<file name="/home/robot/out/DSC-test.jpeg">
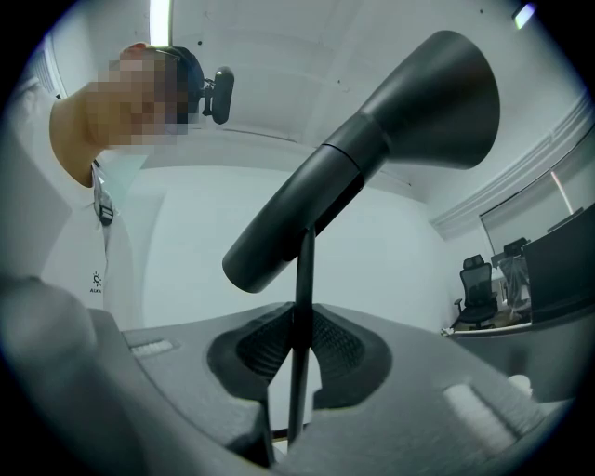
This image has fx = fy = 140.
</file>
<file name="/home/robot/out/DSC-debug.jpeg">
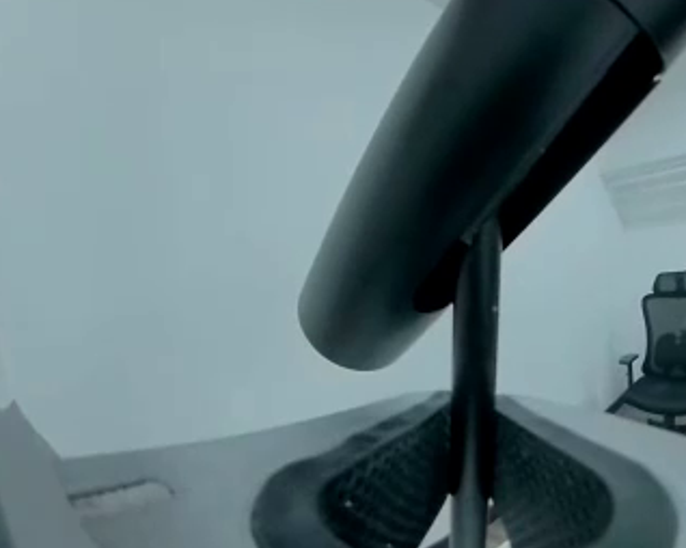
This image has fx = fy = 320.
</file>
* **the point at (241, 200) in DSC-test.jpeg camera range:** 116.7 cm
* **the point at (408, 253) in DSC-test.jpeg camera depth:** 158.8 cm
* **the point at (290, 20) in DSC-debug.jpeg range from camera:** 96.6 cm
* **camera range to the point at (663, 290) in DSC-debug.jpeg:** 148.1 cm
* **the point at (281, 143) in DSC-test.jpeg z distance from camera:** 191.8 cm
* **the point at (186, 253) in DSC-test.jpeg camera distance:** 85.4 cm
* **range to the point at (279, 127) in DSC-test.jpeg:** 192.7 cm
